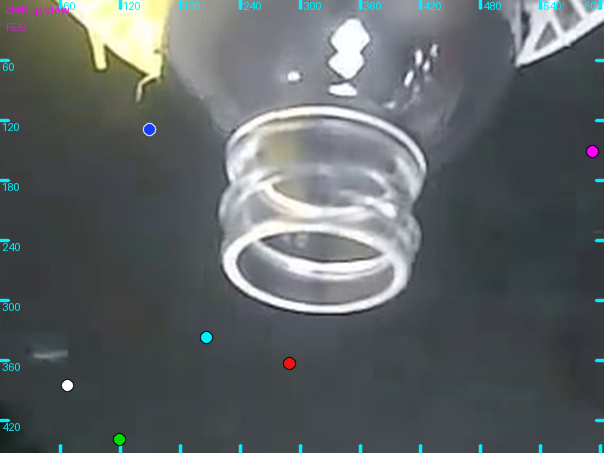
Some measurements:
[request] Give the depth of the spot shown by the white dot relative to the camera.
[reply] The camera is 17.1 inches from the spot shown by the white dot.
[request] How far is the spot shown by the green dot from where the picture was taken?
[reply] The camera is 17.3 inches from the spot shown by the green dot.
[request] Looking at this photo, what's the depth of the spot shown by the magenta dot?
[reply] Depth: 9.9 inches.
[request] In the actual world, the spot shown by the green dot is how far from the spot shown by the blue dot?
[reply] Estimated: 6.9 inches.
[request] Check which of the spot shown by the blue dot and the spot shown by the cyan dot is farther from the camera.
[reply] Looks like the spot shown by the cyan dot.
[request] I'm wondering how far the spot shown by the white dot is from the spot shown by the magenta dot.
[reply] Roughly 10.7 inches in a straight line.
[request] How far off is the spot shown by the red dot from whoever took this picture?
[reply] About 14.1 inches from the camera.
